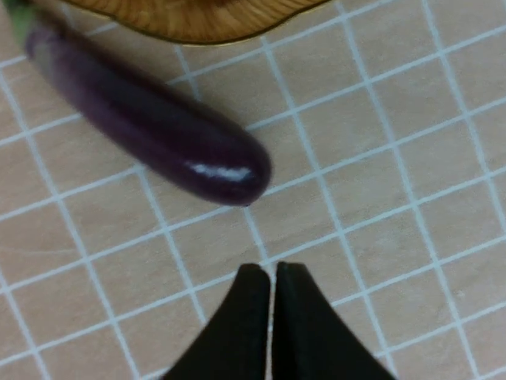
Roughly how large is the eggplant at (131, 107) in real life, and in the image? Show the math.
Actual size: about 15.3 cm
Edge pixels: (14, 34), (263, 190)
Size in the image = sqrt((263 - 14)^2 + (190 - 34)^2) = 294 px
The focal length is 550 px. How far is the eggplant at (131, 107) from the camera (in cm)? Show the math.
Depth = focal length * actual size / size in the image = 550 * 15.3 / 294 = 28.6 cm
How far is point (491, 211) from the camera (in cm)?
33.6
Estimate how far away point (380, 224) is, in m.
0.329
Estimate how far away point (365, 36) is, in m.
0.320
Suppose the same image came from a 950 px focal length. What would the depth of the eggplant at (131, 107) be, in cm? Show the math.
Depth = focal length * actual size / size in the image = 950 * 15.3 / 294 = 49.4 cm
